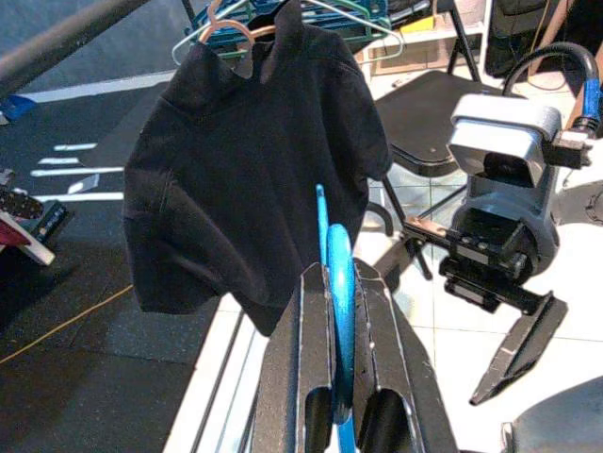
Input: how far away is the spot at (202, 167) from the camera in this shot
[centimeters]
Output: 47.5 cm
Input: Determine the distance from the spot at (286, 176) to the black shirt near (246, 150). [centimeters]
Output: 9.5 cm
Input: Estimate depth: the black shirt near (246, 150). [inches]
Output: 20.1 in
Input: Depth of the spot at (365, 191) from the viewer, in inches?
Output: 29.1 in
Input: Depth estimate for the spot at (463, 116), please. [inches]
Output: 7.8 in
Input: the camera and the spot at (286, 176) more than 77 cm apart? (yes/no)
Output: no
